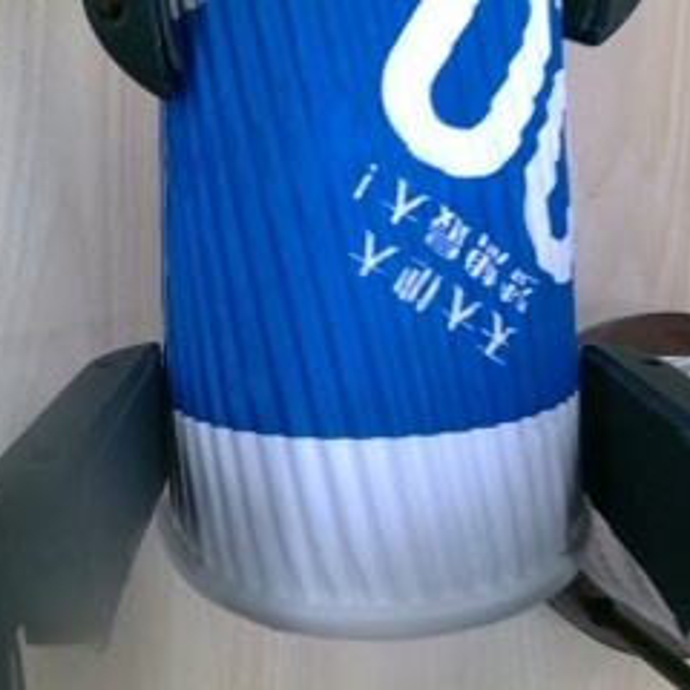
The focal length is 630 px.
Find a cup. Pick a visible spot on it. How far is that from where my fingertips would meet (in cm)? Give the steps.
Where the fingertips would meet: pixel (361, 392), depth ≈ 11.2 cm
Cup: pixel (366, 288), depth ≈ 6.2 cm
Ahead = object depth - fingertip depth = 6.2 - 11.2 = -5.0 cm
Right of the fingertips ≈ -0.3 cm
Down from the fingertips ≈ -1.4 cm
Straight-line distance = √(ahead² + right² + down²) = √((-5.0)² + (-0.3)² + (-1.4)²) = 5.2 cm
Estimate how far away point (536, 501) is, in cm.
7.0
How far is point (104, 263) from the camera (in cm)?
18.8
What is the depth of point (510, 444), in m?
0.068
